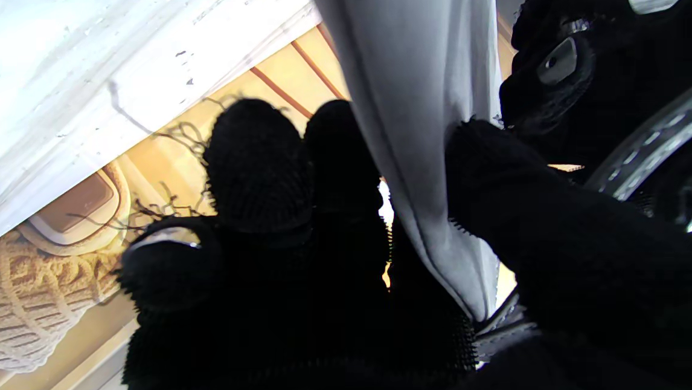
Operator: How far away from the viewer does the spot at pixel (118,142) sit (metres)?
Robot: Roughly 0.408 m.
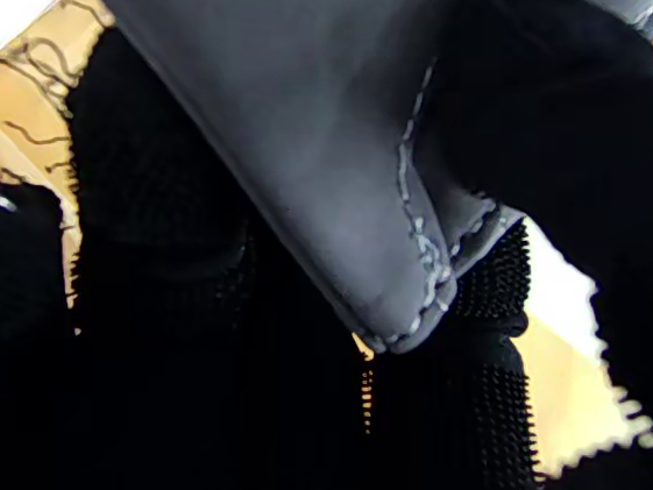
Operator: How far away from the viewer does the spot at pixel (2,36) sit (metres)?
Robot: Roughly 0.449 m.
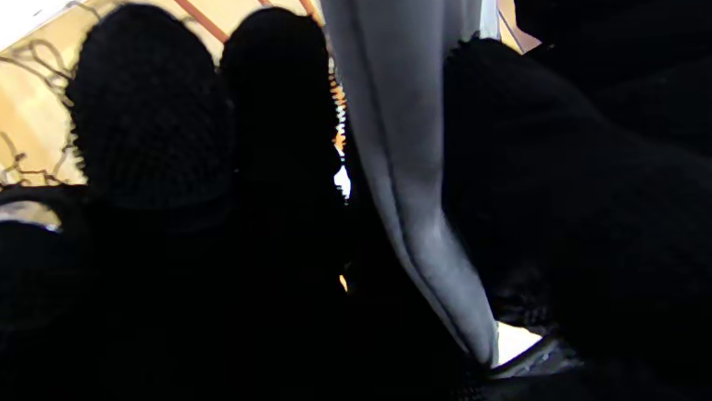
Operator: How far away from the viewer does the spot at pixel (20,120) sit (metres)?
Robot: Roughly 0.433 m.
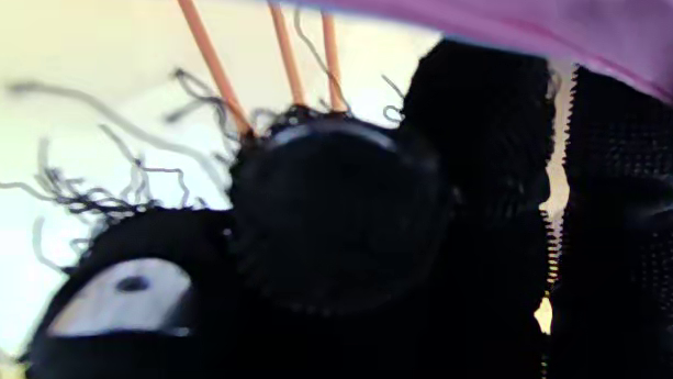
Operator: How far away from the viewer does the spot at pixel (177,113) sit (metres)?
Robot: Roughly 0.489 m.
